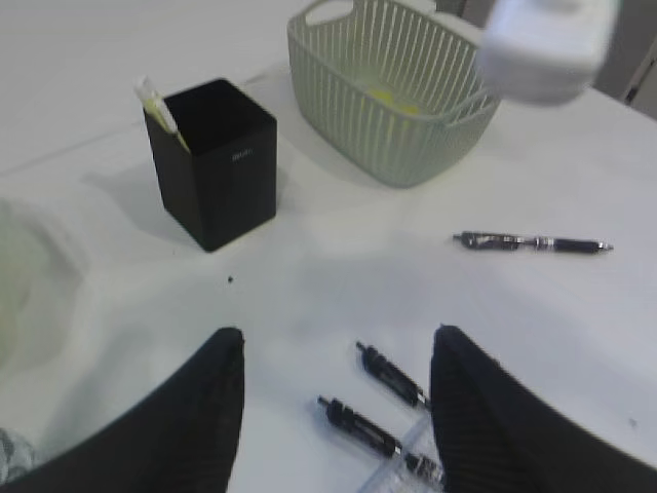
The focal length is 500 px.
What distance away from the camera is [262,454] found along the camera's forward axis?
322mm

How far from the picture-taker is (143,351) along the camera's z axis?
363mm

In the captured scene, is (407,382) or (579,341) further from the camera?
(579,341)

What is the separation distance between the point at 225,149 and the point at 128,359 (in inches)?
6.45

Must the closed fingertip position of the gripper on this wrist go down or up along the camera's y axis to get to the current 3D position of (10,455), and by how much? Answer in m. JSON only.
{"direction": "down", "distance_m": 0.056}

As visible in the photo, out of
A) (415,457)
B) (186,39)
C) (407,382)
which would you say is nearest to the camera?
(415,457)

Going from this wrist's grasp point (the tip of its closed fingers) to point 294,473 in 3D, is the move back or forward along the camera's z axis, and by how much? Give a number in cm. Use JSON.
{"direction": "forward", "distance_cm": 19.6}

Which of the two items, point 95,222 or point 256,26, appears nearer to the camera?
point 95,222

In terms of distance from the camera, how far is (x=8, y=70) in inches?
22.98

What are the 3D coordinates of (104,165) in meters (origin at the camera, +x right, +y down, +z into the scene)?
(-0.216, -0.061, 0.488)

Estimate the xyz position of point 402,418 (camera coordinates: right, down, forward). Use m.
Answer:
(0.050, 0.129, 0.346)

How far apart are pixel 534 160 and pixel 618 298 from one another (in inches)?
7.06

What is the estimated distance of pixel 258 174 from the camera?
40.7 centimetres

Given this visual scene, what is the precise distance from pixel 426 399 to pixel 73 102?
472mm

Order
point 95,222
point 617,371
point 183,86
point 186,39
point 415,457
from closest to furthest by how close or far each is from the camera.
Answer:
point 415,457 < point 617,371 < point 95,222 < point 183,86 < point 186,39

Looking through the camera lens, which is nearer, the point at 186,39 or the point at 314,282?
the point at 314,282

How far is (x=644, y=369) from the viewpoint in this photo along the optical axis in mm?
388

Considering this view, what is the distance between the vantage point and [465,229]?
1.553 feet

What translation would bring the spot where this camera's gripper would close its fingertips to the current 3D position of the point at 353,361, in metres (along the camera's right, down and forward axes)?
(0.016, 0.065, 0.251)

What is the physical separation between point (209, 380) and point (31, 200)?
1.427 feet

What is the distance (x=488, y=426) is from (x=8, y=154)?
1.756 ft

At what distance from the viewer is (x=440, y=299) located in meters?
0.416

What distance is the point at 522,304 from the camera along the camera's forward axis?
0.420m

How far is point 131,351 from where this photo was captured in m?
0.362

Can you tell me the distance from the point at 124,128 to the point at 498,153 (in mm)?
399

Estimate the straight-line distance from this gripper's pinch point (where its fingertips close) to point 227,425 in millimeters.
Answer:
30

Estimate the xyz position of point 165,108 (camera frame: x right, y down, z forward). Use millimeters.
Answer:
(-123, -91, 382)
